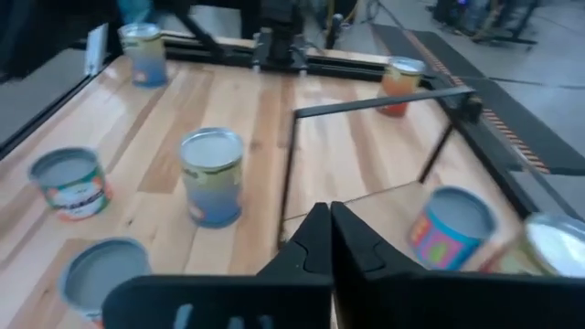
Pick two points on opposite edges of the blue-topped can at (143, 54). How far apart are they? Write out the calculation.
True size ~ 6.0 cm
Edges: (130, 57), (163, 52)
Size in pixels = sqrt((163 - 130)**2 + (57 - 52)**2) = 33 px
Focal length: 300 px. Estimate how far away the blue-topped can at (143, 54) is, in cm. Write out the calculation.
Distance = focal length * true size / size in pixels = 300 * 6.0 / 33 = 54.5 cm
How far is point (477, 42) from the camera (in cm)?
471.1
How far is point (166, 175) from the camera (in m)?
0.415
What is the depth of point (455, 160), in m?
0.525
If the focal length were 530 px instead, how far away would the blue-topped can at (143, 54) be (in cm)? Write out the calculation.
Distance = focal length * true size / size in pixels = 530 * 6.0 / 33 = 96.4 cm
